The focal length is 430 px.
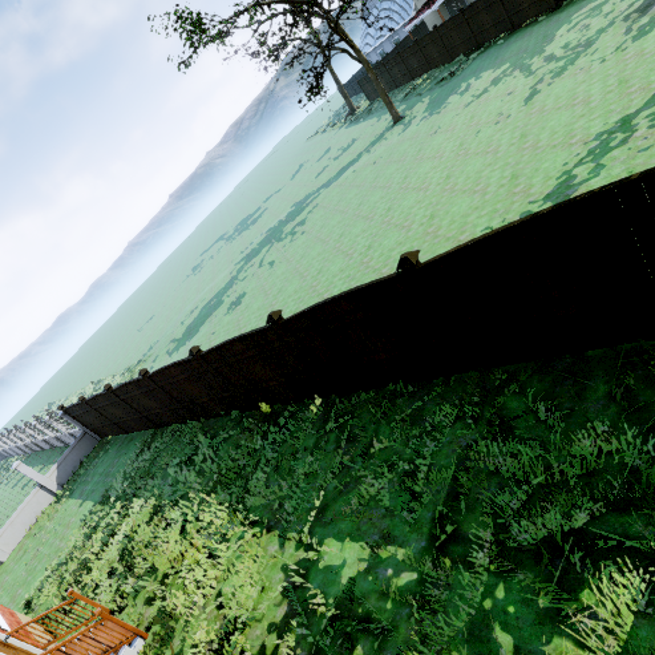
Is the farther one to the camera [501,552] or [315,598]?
[315,598]

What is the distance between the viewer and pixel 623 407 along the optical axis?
542 centimetres

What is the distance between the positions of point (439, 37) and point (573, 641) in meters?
35.4

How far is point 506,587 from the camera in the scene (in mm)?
4714

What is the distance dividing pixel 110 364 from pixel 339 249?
29.8 m

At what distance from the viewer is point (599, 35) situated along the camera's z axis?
15.6 m

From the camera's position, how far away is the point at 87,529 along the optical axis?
13091 millimetres

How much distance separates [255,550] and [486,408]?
193 inches

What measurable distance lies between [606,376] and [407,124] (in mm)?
24401

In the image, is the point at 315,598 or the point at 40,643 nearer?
the point at 315,598

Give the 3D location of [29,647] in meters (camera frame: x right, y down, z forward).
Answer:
(-5.89, 6.33, 7.83)

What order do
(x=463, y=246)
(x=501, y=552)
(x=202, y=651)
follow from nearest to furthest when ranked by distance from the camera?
(x=501, y=552) → (x=463, y=246) → (x=202, y=651)

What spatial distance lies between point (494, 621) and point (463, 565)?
2.33 ft

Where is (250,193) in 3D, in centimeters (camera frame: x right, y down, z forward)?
(-1274, -2180, 7019)

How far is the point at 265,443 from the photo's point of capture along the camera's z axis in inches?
387

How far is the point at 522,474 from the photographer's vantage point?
5.52 meters

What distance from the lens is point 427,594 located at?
5.19 meters

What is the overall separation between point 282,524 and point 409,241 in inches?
361

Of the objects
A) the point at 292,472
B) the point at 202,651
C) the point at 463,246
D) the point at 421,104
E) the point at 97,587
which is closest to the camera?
the point at 463,246

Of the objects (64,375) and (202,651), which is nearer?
(202,651)

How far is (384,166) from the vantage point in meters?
22.4

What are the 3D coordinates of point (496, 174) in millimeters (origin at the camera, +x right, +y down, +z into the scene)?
(4875, -4417, 12855)

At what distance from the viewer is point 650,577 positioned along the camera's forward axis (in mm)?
4050
